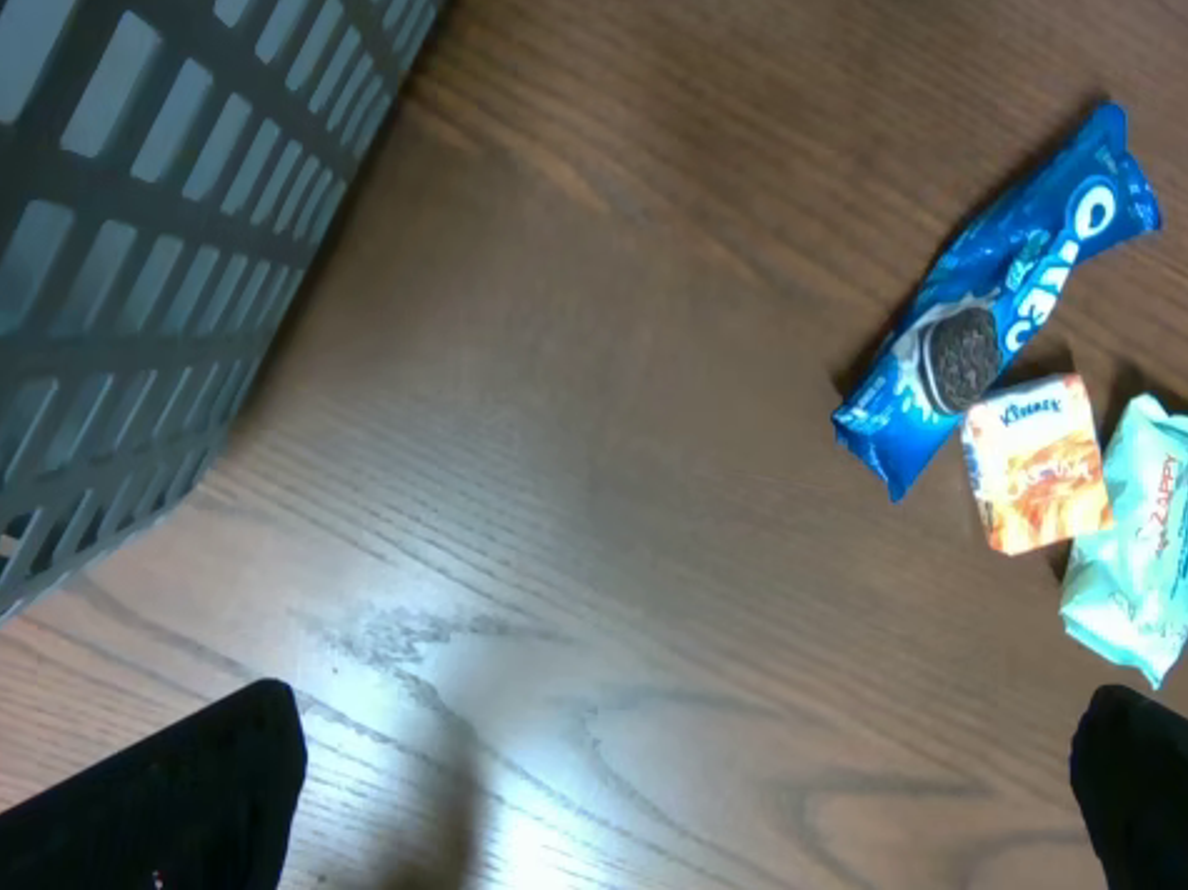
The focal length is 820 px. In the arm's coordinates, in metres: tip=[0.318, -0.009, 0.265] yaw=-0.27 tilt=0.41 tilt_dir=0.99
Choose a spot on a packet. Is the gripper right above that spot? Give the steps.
Packet: pixel (1081, 206)
Where the gripper would land: (597, 477)
Offset right in the image ≈ 0.198 m
Offset up in the image ≈ 0.119 m
Image right, in the arm's axes = (cos(yaw), sin(yaw)) = (cos(-0.27), sin(-0.27)) = (0.964, -0.267)
Image up, in the arm's axes = (-sin(yaw), cos(yaw)) = (0.267, 0.964)
Move = offset right * image right + offset up * image up = 0.198 * (0.964, -0.267) + 0.119 * (0.267, 0.964) = (0.223, 0.062) m
Goal = tip + move = (0.318, -0.009) + (0.223, 0.062) = (0.541, 0.053) m
Distance to move = sqrt(0.223^2 + 0.062^2) = 0.231 m
Lined up (within 0.02 m)? 0.231 >= 0.02, so no
